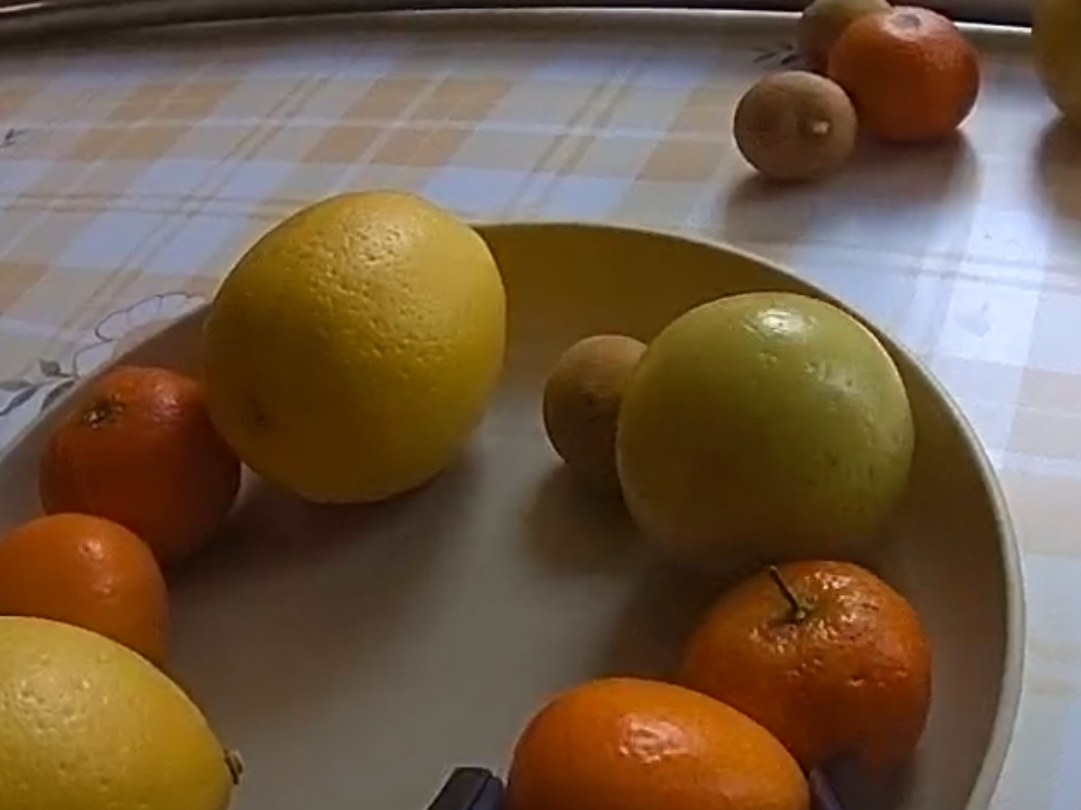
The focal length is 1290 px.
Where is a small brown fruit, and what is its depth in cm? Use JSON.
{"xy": [592, 407], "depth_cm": 22.2}
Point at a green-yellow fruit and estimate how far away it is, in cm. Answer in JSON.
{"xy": [769, 433], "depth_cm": 18.7}
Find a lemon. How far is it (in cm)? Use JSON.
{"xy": [23, 776], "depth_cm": 15.5}
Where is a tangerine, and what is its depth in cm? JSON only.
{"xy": [906, 76], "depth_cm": 29.1}
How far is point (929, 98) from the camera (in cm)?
29.3
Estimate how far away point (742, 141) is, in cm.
29.7
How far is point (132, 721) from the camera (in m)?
0.167
